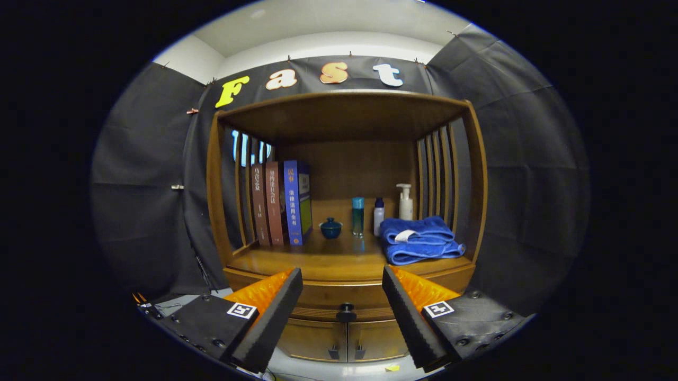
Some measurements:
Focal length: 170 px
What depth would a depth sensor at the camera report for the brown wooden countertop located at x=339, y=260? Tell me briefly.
37.1 cm from the camera.
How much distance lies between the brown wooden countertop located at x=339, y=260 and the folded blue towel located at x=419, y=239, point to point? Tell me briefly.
My estimate is 18.5 cm.
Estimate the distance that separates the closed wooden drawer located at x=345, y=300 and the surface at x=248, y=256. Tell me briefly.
I'd say 26.0 cm.
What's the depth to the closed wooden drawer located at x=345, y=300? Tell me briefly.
Around 27.4 cm.
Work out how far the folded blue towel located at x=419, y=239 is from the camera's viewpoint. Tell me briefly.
Its depth is about 33.7 cm.
